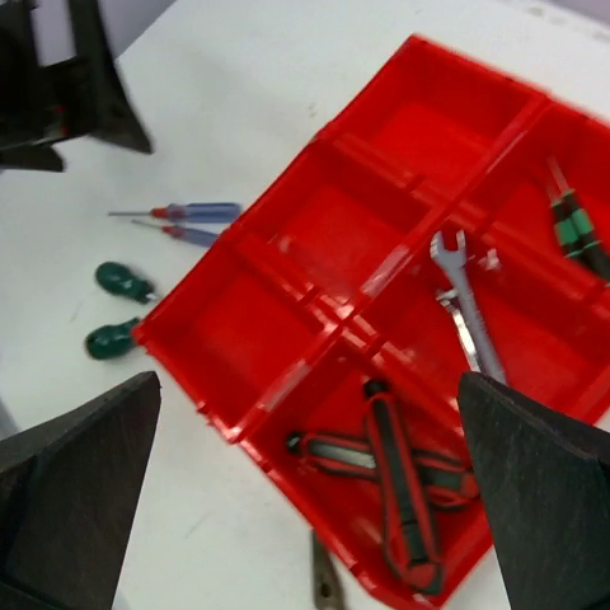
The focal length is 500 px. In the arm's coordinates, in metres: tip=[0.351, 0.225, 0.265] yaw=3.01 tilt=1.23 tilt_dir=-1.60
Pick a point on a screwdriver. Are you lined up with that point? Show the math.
Screwdriver: at (212, 212)
Where the gripper would land if lowered vertically: (399, 455)
Gap right in the image ≈ -0.176 m
Gap up in the image ≈ 0.251 m
Image right, in the arm's axes = (cos(yaw), sin(yaw)) = (cos(3.01), sin(3.01)) = (-0.991, 0.131)
Image up, in the arm's axes = (-sin(yaw), cos(yaw)) = (-0.131, -0.991)
Move = gap right * image right + gap up * image up = -0.176 * (-0.991, 0.131) + 0.251 * (-0.131, -0.991) = (0.142, -0.272) m
Goal = tip + move = (0.351, 0.225) + (0.142, -0.272) = (0.493, -0.047) m
Distance to move = sqrt(0.142^2 + (-0.272)^2) = 0.307 m
Lined up (within 0.02 m)? 0.307 >= 0.02, so no
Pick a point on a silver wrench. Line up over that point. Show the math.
Silver wrench: at (450, 261)
Where the gripper would land if lowered vertically: (399, 455)
Gap right in the image ≈ 0.052 m
Gap up in the image ≈ 0.135 m
Image right, in the arm's axes = (cos(yaw), sin(yaw)) = (cos(3.01), sin(3.01)) = (-0.991, 0.131)
Image up, in the arm's axes = (-sin(yaw), cos(yaw)) = (-0.131, -0.991)
Move = gap right * image right + gap up * image up = 0.052 * (-0.991, 0.131) + 0.135 * (-0.131, -0.991) = (-0.069, -0.127) m
Goal = tip + move = (0.351, 0.225) + (-0.069, -0.127) = (0.282, 0.098) m
Distance to move = sqrt((-0.069)^2 + (-0.127)^2) = 0.145 m
Lined up already (within 0.02 m)? 0.145 >= 0.02, so no
